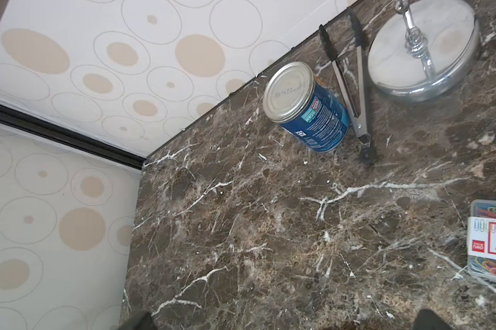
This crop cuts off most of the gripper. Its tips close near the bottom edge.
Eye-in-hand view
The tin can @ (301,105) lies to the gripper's right.
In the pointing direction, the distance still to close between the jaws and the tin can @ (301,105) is 0.283 meters.
